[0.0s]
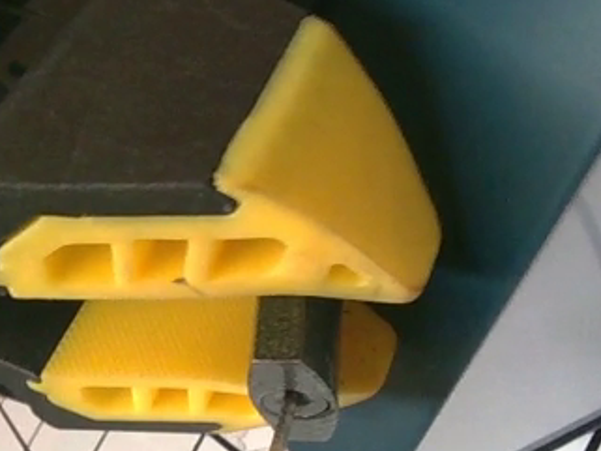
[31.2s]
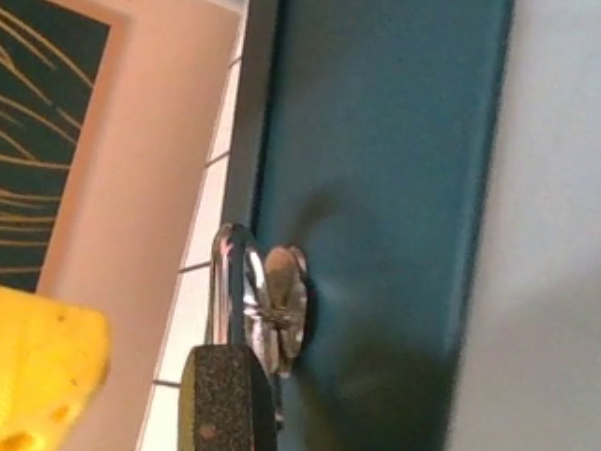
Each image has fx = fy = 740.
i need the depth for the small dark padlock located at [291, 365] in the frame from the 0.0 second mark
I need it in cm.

The small dark padlock located at [291, 365] in the frame from the 0.0 second mark is at a depth of 11.0 cm.

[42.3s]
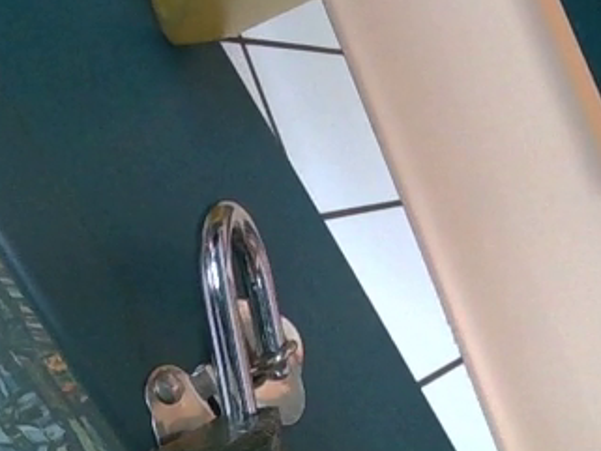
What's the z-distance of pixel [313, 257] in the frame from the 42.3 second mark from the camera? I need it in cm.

The depth of pixel [313, 257] in the frame from the 42.3 second mark is 14.7 cm.

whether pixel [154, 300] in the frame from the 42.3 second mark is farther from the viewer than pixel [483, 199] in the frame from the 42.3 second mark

no

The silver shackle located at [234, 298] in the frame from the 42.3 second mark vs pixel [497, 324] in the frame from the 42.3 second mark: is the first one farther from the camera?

no

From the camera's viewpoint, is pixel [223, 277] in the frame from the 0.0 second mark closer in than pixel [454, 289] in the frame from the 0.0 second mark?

yes

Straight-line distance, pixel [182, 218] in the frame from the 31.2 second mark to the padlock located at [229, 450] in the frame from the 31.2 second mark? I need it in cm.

Pixel [182, 218] in the frame from the 31.2 second mark and the padlock located at [229, 450] in the frame from the 31.2 second mark are 63.9 cm apart.

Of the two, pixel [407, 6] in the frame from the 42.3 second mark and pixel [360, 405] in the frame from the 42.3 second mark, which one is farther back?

Between pixel [407, 6] in the frame from the 42.3 second mark and pixel [360, 405] in the frame from the 42.3 second mark, the greater distance from the camera belongs to pixel [407, 6] in the frame from the 42.3 second mark.

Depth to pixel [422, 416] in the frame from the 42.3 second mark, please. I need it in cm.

Pixel [422, 416] in the frame from the 42.3 second mark is at a depth of 15.4 cm.

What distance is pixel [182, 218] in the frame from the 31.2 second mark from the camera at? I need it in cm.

The scene depth at pixel [182, 218] in the frame from the 31.2 second mark is 71.1 cm.

